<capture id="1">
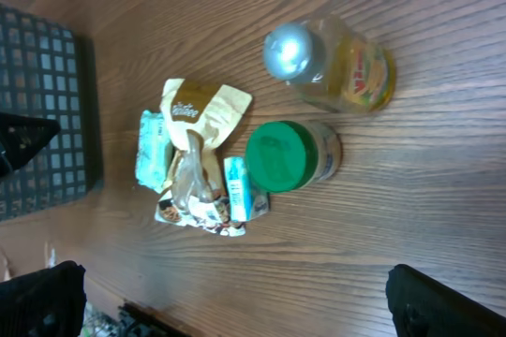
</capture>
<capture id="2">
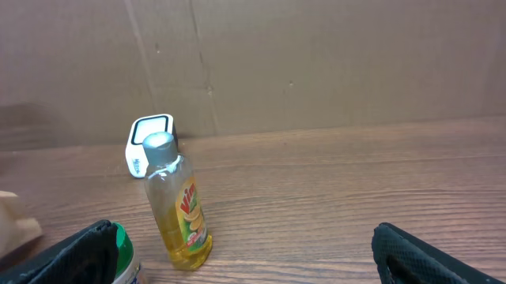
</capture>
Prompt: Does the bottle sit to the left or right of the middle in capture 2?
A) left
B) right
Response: A) left

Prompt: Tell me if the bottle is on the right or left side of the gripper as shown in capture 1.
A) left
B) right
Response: B) right

